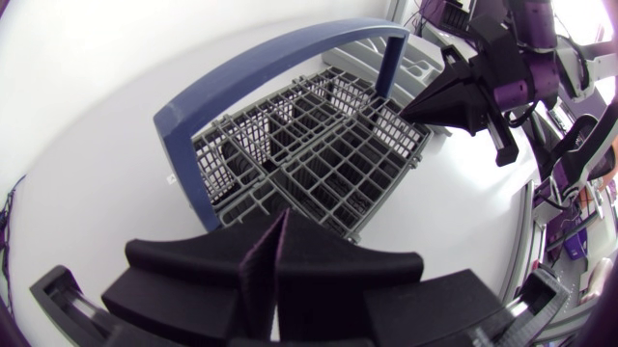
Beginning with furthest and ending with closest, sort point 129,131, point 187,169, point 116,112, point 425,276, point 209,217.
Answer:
point 116,112 > point 129,131 > point 425,276 > point 209,217 > point 187,169

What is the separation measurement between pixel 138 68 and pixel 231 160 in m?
0.517

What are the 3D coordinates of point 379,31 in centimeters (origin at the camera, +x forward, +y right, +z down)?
(11.3, 4.9, -7.8)

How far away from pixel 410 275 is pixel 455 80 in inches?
7.99

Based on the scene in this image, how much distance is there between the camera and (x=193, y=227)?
0.795ft

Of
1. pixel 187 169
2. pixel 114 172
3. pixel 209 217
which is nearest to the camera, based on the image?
pixel 187 169

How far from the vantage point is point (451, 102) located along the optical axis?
6.35 inches

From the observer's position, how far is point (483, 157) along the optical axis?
352 mm

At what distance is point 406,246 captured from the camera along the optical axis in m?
0.245

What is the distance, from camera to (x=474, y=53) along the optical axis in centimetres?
82.7

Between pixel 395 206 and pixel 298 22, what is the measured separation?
0.688 metres

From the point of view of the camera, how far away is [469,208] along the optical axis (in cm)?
28.0

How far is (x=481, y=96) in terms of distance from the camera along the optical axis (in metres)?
0.144

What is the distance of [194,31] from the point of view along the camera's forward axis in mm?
491

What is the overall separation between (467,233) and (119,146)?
0.620 m

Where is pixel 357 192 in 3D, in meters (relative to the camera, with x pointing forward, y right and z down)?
(0.152, 0.041, 0.025)

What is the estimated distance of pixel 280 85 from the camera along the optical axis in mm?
422

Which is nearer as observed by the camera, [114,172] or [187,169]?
[187,169]

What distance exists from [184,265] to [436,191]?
355 millimetres

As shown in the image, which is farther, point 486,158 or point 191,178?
point 486,158

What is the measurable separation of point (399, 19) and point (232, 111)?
84.9 centimetres

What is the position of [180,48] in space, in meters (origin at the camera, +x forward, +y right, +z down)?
(0.495, -0.337, -0.306)
